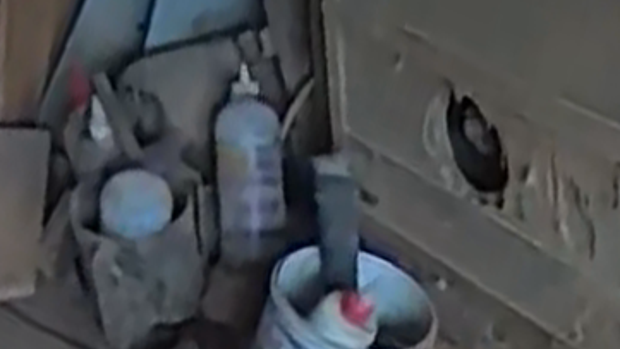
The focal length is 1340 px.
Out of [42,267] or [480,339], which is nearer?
[480,339]

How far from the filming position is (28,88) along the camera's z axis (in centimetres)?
243.7

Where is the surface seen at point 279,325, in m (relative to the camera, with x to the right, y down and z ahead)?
(-0.033, 0.167, 1.502)

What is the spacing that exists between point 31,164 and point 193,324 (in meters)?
0.627

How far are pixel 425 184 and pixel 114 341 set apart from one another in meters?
0.528

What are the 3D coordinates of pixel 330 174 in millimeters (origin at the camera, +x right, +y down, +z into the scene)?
(26, 0, 1667)

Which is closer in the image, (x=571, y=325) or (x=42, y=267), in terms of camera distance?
(x=571, y=325)

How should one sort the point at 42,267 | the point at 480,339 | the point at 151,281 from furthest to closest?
the point at 42,267
the point at 151,281
the point at 480,339

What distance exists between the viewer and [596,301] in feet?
4.338

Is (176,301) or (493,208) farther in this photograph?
(176,301)

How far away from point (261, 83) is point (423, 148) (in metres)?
0.505

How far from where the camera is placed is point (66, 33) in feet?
7.826

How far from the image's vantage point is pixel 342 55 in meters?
1.822

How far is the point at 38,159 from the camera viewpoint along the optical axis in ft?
7.605

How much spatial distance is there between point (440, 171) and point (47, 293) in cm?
72.6

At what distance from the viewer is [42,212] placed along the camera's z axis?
212.7 cm

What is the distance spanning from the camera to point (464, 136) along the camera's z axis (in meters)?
1.605

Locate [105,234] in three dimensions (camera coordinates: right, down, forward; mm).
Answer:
(-266, 78, 1802)

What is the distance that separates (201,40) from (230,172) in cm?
38.1

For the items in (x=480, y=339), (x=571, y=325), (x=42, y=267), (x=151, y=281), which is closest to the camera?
(x=571, y=325)

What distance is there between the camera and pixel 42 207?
7.071 feet

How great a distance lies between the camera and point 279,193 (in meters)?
1.906

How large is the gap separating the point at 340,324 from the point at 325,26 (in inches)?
22.42
